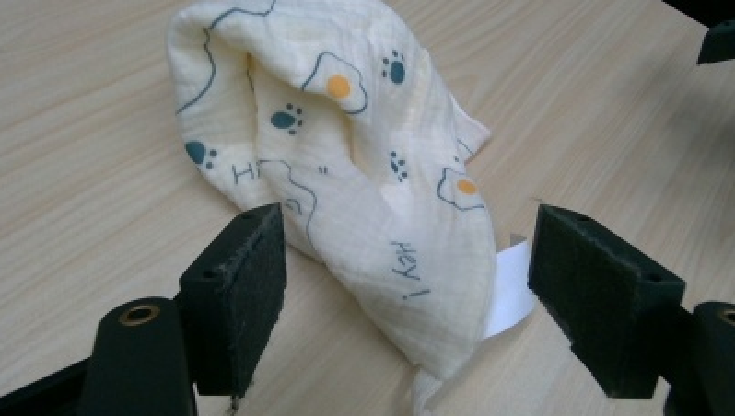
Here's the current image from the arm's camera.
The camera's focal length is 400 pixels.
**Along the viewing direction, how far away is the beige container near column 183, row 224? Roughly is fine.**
I can't see the beige container here.

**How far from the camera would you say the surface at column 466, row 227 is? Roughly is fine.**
0.17 m

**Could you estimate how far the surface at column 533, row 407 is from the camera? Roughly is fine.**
0.17 m

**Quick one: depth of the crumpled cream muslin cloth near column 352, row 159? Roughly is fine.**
0.18 m

